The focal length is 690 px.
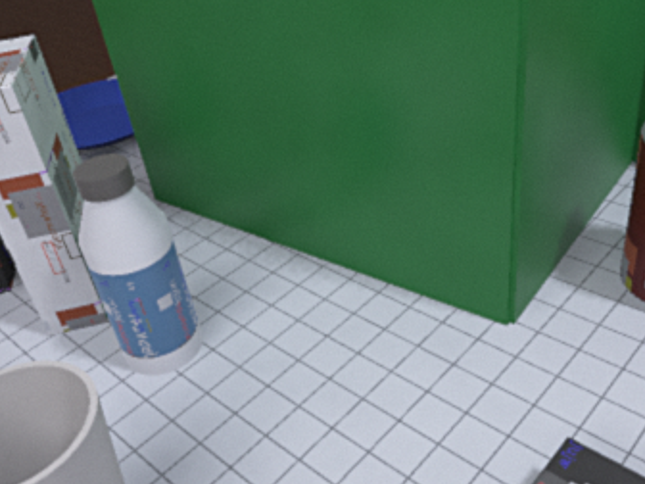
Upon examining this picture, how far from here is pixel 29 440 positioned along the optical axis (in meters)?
0.31

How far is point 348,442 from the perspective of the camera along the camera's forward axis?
37.0 cm

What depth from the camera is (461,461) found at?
13.83 inches

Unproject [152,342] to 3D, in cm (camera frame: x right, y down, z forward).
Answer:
(-10.2, 6.1, 41.6)

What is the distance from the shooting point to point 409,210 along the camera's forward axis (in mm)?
425

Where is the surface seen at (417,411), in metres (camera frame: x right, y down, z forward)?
(0.053, 0.094, 0.381)

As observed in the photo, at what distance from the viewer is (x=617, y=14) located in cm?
42.3

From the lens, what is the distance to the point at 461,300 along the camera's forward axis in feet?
1.44

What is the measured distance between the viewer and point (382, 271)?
0.47m

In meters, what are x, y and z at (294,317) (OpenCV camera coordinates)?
(-0.018, 0.051, 0.459)

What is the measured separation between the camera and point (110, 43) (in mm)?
526

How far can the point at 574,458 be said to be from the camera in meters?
0.31
